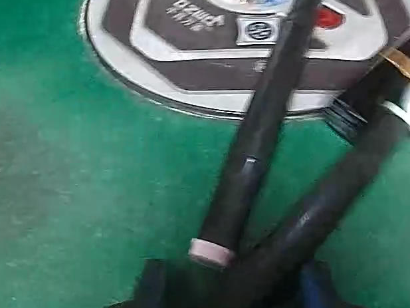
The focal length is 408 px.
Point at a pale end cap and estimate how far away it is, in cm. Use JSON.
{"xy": [212, 251], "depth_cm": 12.1}
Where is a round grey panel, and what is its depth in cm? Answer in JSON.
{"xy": [174, 38], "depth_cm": 18.7}
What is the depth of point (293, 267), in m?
0.121
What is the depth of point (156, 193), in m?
0.144
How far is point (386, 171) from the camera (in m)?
0.146
